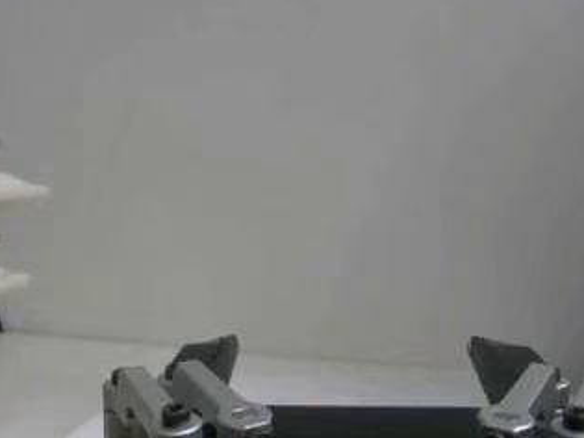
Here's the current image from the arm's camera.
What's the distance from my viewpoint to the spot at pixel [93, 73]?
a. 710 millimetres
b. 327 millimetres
a
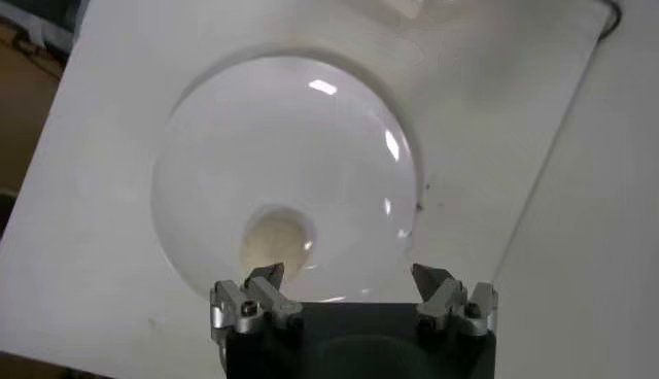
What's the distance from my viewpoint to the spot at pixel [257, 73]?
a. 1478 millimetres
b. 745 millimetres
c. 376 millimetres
c
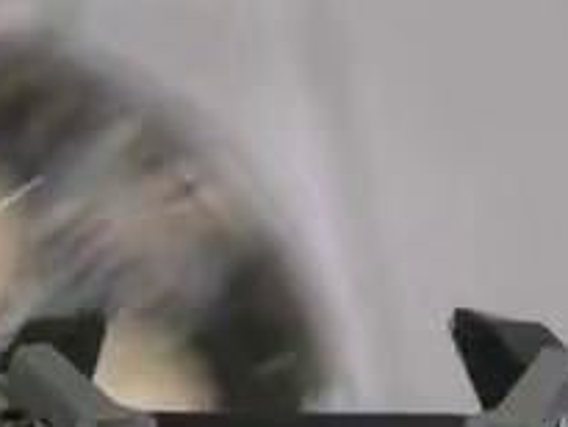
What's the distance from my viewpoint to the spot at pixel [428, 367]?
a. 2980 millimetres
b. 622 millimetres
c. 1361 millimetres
b
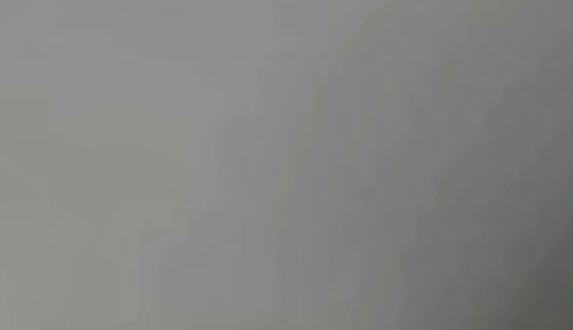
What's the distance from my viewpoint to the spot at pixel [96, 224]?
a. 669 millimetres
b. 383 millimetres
a
